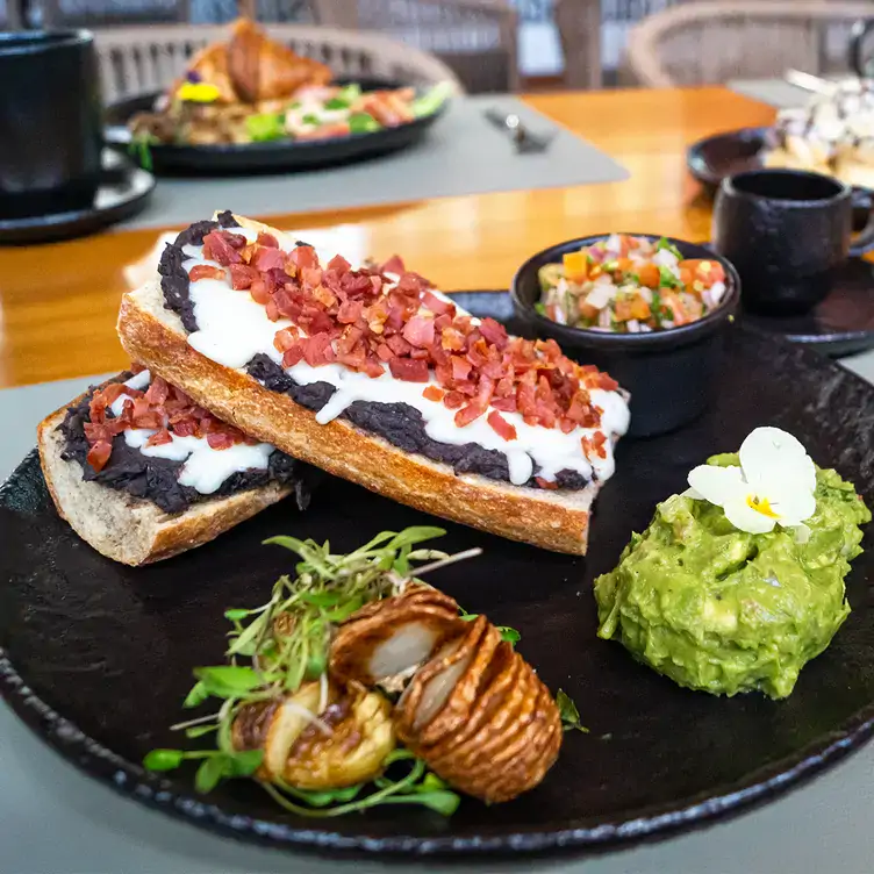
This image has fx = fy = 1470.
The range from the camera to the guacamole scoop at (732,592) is 41 centimeters.
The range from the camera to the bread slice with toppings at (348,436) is 48 centimeters.
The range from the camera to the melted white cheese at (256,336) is 49 centimeters.
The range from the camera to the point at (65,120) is 68 centimeters.
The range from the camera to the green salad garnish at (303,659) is 39 centimeters.
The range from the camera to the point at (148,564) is 47 centimeters.
